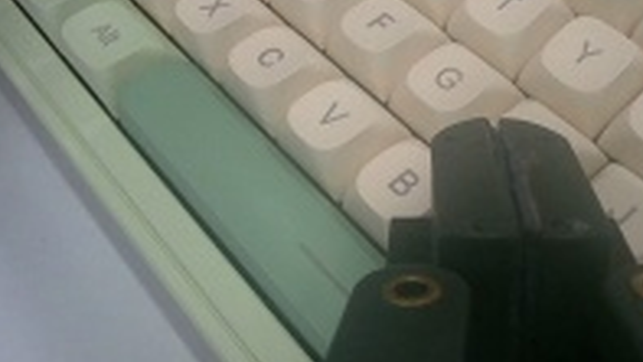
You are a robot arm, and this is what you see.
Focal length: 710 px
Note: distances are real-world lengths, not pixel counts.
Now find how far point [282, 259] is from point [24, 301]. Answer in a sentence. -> The distance of point [24, 301] from point [282, 259] is about 6.8 centimetres.
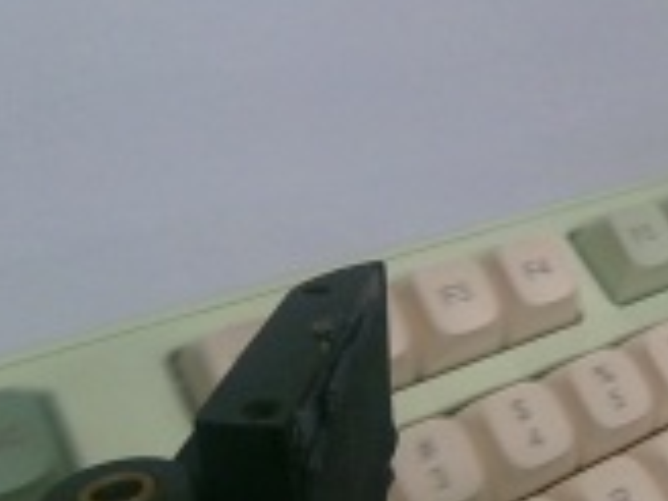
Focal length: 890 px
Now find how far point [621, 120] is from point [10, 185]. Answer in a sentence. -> The distance of point [10, 185] from point [621, 120] is about 16.8 centimetres.
